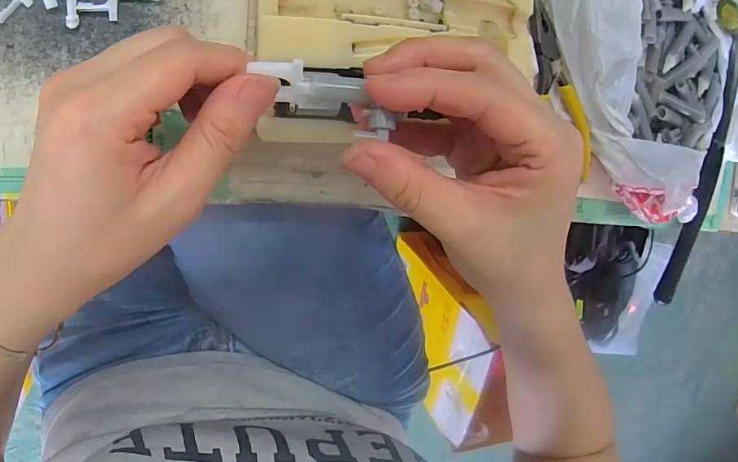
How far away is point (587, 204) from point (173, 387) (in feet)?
1.00

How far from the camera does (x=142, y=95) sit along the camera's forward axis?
13.3cm

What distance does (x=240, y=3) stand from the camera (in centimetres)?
21.1

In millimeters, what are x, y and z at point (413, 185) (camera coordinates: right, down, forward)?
(15, -15, 171)

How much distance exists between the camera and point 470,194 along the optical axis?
176 mm

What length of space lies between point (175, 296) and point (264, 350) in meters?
0.09

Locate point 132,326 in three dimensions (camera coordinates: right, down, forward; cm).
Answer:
(-17.7, 7.3, 34.4)

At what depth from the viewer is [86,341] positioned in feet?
1.09

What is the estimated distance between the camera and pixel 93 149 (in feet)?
0.42

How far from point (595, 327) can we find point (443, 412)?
0.963ft

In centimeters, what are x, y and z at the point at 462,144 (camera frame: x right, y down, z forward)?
(3.9, -3.5, 20.0)

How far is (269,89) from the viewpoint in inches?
6.37

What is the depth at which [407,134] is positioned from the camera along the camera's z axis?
0.19 m

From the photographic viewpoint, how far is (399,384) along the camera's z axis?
382 mm

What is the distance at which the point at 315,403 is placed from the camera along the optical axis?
330mm
